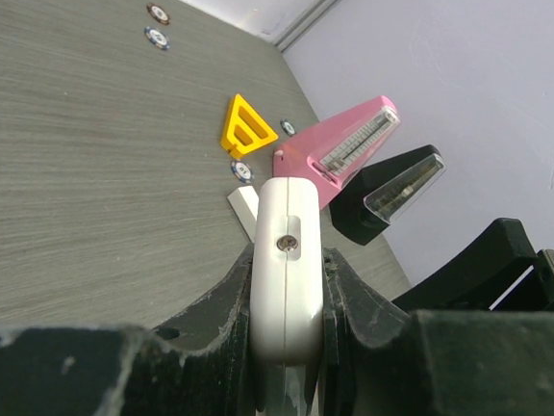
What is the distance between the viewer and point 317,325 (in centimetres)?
9.2

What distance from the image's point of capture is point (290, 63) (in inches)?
39.63

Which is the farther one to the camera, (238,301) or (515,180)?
(515,180)

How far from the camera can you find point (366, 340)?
0.210ft

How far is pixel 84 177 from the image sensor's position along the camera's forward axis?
396 millimetres

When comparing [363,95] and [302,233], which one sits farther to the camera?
[363,95]

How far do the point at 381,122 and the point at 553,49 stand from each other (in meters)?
0.391

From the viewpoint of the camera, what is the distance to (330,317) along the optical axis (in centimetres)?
9.3

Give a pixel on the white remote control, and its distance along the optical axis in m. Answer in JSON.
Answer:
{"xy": [285, 251], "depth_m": 0.099}

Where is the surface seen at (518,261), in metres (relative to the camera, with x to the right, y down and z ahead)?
(0.096, 0.021, 0.158)

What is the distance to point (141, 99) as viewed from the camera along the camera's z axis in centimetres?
51.5

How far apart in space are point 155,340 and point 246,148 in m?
0.571

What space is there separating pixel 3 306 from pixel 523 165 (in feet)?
2.566

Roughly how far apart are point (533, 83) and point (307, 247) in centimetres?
79.9

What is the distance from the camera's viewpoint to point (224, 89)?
681mm

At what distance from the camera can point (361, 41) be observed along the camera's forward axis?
0.900 metres

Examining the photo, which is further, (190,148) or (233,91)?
(233,91)

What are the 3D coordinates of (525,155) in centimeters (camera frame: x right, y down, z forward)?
(45.3, -9.5, 72.3)
